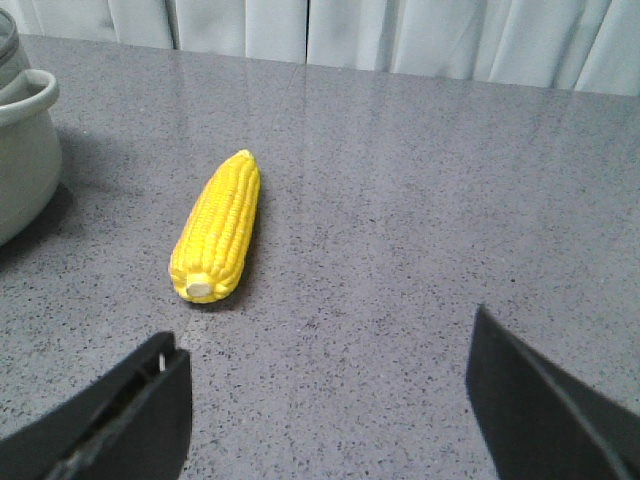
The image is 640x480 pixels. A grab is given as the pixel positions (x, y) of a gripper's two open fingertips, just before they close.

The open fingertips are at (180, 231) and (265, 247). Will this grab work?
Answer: Yes

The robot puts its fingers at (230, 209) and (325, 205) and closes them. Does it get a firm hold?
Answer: No

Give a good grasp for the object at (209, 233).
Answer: [[176, 216], [278, 224]]

